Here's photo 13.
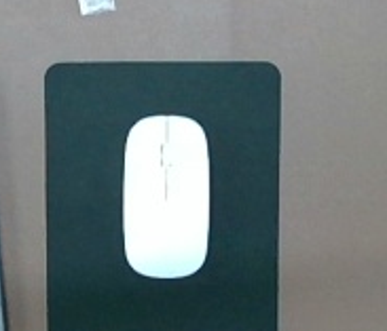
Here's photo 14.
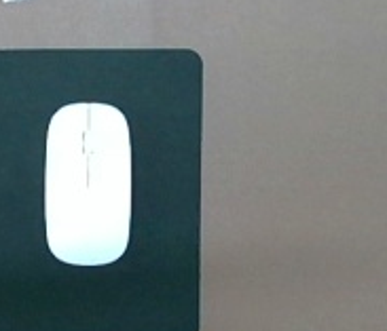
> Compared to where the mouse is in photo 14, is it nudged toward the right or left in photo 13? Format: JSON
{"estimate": "right"}
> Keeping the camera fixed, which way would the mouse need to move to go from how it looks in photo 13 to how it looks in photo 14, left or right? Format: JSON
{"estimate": "left"}
